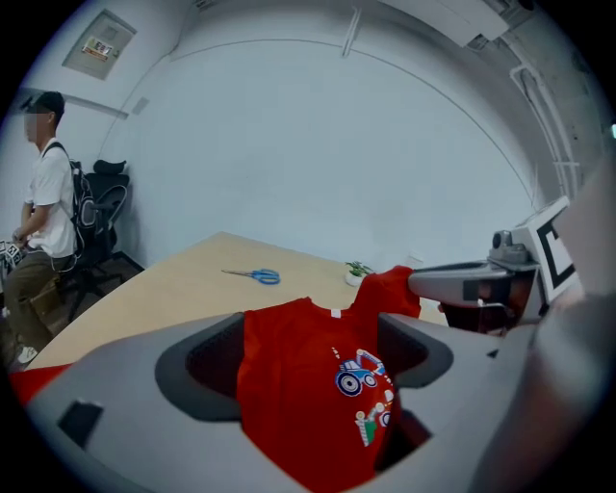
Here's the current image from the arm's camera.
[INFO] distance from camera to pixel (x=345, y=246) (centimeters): 78.8
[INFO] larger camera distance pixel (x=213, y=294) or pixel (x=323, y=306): pixel (x=323, y=306)
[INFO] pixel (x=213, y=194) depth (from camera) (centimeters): 73.9
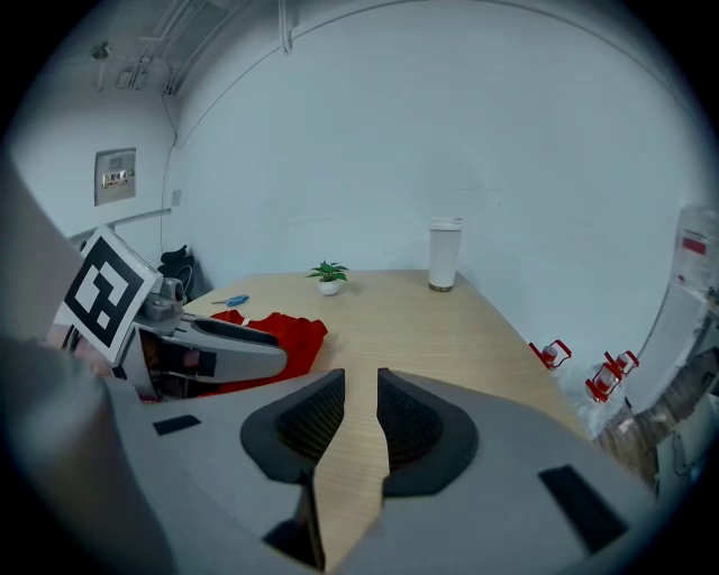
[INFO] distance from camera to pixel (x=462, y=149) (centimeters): 44.3
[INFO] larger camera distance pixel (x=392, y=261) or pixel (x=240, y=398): pixel (x=392, y=261)
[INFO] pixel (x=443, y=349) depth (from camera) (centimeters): 24.6
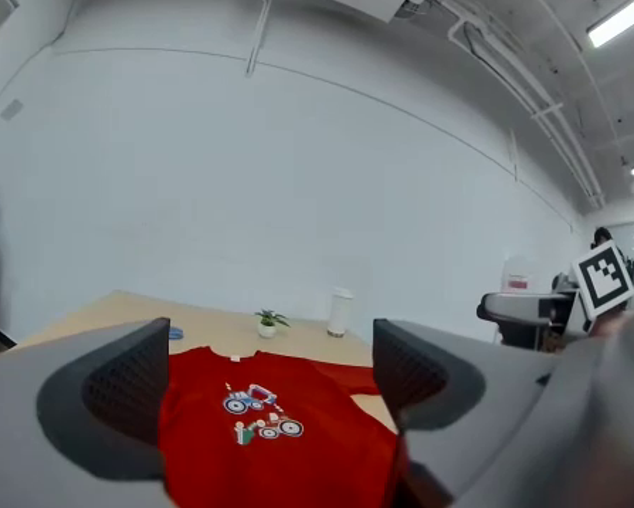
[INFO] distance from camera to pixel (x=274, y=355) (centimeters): 54.2
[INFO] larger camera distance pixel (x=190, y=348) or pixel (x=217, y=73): pixel (x=217, y=73)
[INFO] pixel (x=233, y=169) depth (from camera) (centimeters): 92.0
